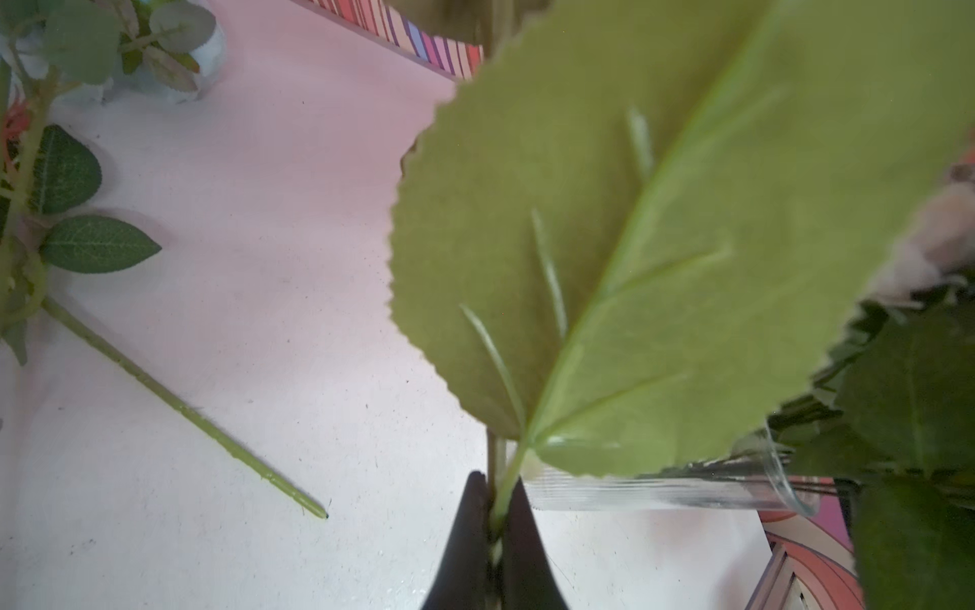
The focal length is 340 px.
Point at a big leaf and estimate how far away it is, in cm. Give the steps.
Pixel: (89, 244)
Edge pixels: (98, 216), (101, 272)
Span in pixels = sqrt((101 - 98)^2 + (272 - 216)^2) = 56 px
Real span: about 2.9 cm
Distance from the camera = focal length * real span / span in pixels = 340 * 2.9 / 56 = 17.6 cm
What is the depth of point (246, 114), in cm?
26.5
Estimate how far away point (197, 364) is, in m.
0.20
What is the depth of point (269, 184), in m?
0.26
